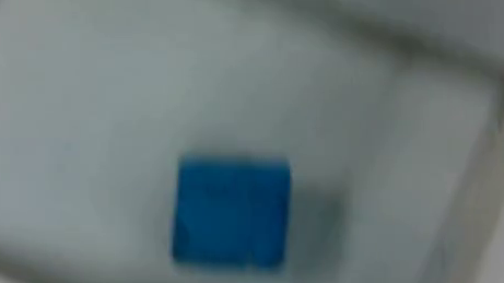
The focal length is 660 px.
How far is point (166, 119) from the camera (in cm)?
36.6
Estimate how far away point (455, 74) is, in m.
0.350
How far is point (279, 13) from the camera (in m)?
0.360
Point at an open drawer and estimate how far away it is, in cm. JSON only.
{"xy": [182, 98], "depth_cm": 36.8}
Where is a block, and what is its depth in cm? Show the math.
Location: (232, 213)
Edges: (175, 208), (287, 214)
Span in pixels = sqrt((287 - 175)^2 + (214 - 208)^2) = 112 px
True span: about 4.9 cm
Distance = focal length * true span / span in pixels = 660 * 4.9 / 112 = 28.9 cm
